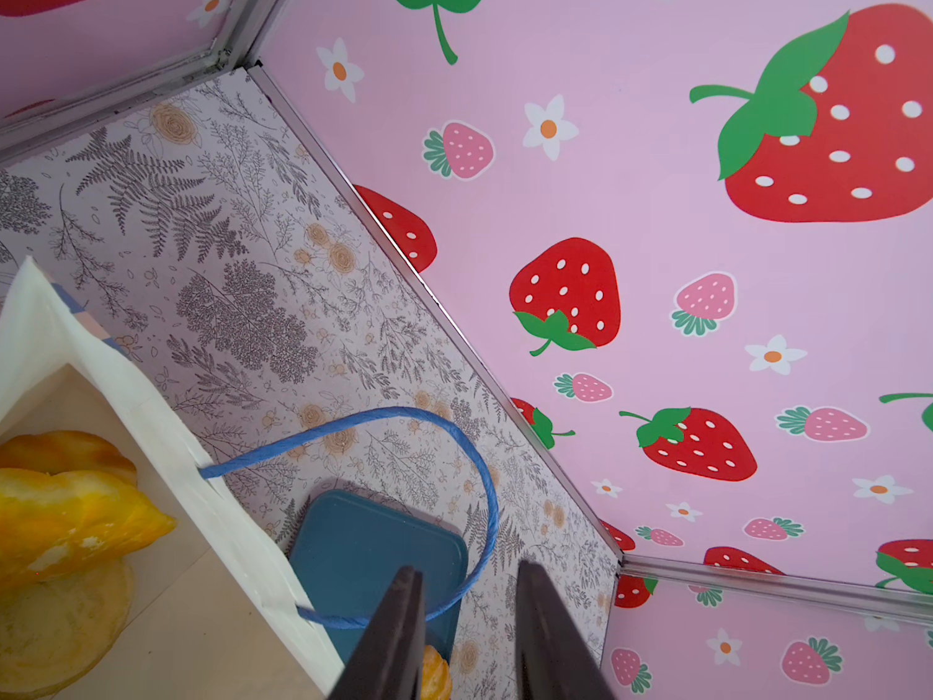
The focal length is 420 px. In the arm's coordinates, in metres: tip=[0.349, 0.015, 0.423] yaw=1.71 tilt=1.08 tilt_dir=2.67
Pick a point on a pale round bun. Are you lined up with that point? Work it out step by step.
Pale round bun: at (29, 636)
Where the gripper would land if it went straight down: (252, 539)
Offset right in the picture ≈ -0.050 m
Offset up in the picture ≈ -0.061 m
Picture right, in the arm's axes = (cos(yaw), sin(yaw)) = (cos(1.71), sin(1.71)) = (-0.139, 0.990)
Picture up, in the arm's axes = (-sin(yaw), cos(yaw)) = (-0.990, -0.139)
Move = offset right × picture right + offset up × picture up = -0.050 × (-0.139, 0.990) + (-0.061) × (-0.990, -0.139) = (0.067, -0.041) m
New position = tip + move = (0.349, 0.015) + (0.067, -0.041) = (0.416, -0.026) m
Distance to move = √(0.067² + (-0.041)²) = 0.079 m
Lined up (within 0.02 m)? 0.079 ≥ 0.02, so no
